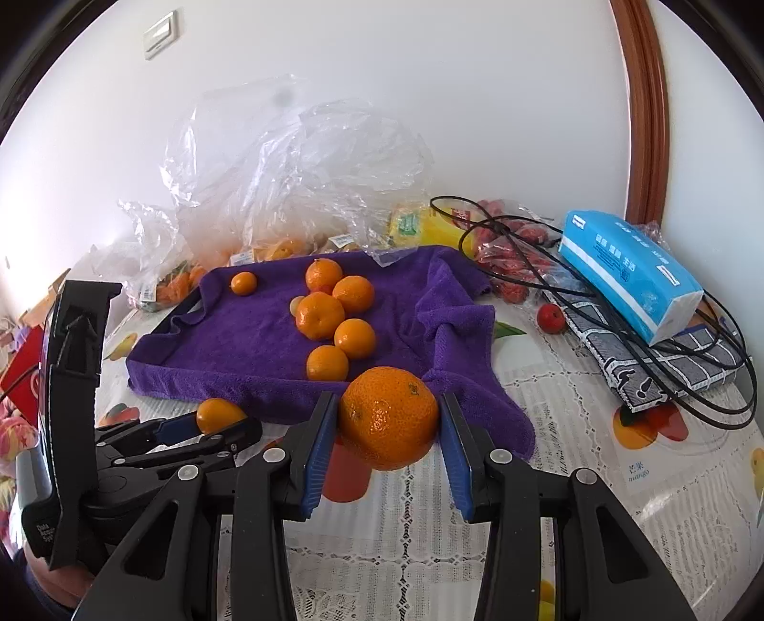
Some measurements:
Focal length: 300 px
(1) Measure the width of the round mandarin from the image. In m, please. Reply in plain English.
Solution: The width of the round mandarin is 0.039 m.
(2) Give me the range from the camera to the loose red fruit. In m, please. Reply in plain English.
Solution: The camera depth at the loose red fruit is 0.229 m.
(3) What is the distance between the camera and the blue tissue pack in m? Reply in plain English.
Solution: The depth of the blue tissue pack is 0.188 m.
